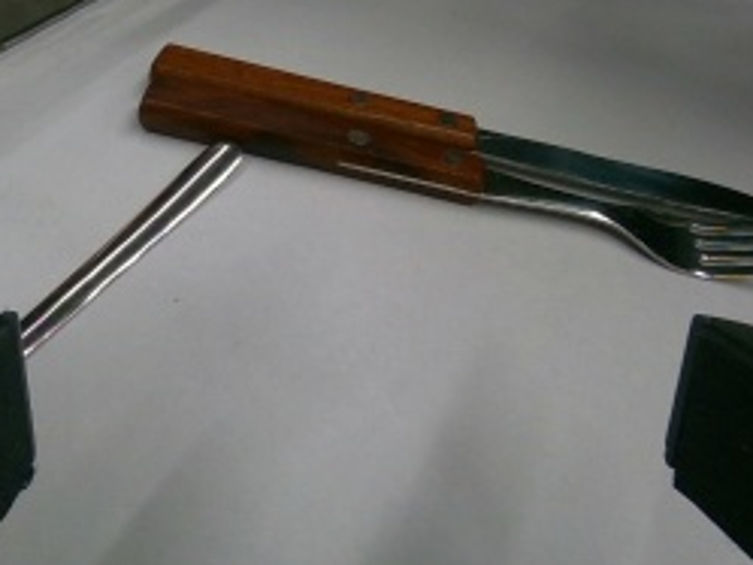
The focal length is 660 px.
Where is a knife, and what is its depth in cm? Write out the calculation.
Position in the image: (346, 131)
Opposite edges: (149, 84), (735, 220)
Apparent span = sqrt((735 - 149)^2 + (220 - 84)^2) = 602 px
Actual span: about 17.2 cm
Distance = focal length * actual span / apparent span = 660 * 17.2 / 602 = 18.9 cm
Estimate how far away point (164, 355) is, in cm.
14.0
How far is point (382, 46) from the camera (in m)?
0.23
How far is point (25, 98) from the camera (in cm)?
18.7
